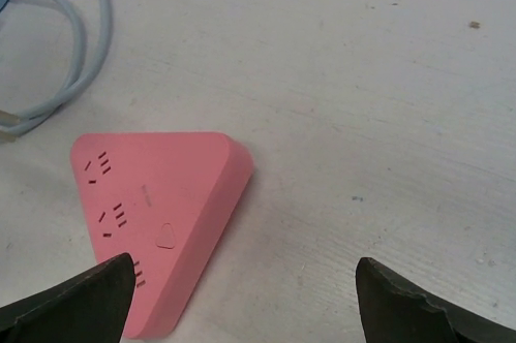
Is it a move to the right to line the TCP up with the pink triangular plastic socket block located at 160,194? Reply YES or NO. NO.
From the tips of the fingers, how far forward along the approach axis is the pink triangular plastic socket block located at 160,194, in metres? Looks like 0.086m.
